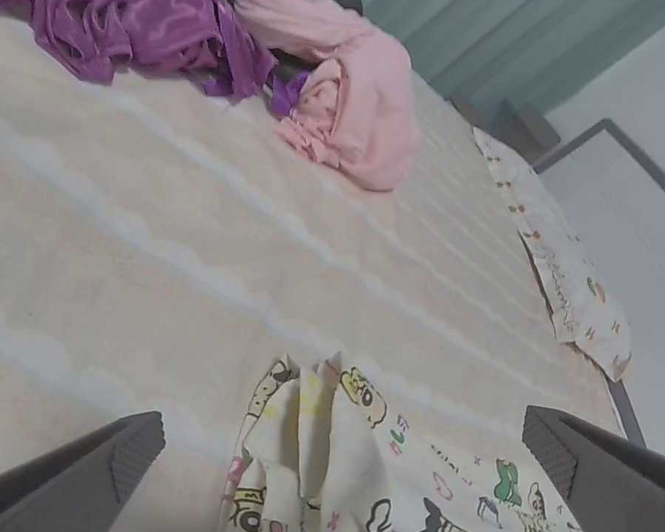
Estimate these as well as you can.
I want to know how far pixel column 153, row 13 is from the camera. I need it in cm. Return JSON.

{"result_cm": 21.2}

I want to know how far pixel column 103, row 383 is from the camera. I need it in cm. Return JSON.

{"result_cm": 13.5}

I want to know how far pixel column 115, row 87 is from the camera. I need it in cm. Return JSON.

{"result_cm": 21.0}

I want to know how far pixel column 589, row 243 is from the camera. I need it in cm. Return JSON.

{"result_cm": 106.1}

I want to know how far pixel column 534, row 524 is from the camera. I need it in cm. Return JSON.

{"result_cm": 26.2}

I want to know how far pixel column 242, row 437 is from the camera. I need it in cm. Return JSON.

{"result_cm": 16.5}

